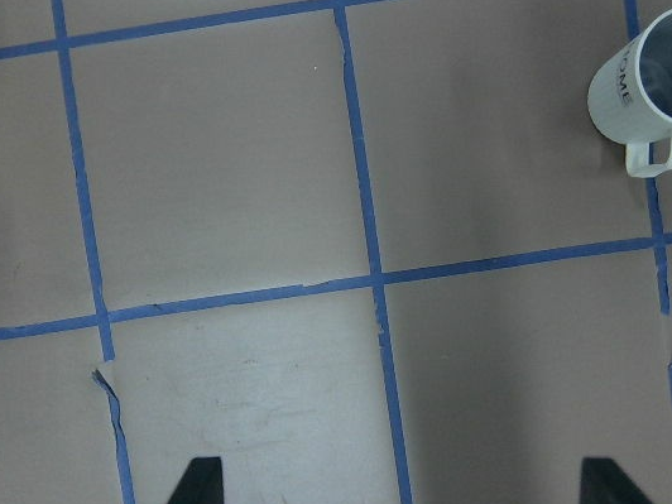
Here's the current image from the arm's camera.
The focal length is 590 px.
1. please estimate depth for pixel (356, 193)
49.9 cm.
2. please estimate depth for pixel (666, 345)
48.8 cm.
3. please estimate depth for pixel (91, 48)
50.8 cm.
4. please estimate depth for pixel (460, 206)
49.5 cm.
5. please estimate depth for pixel (221, 302)
50.6 cm.
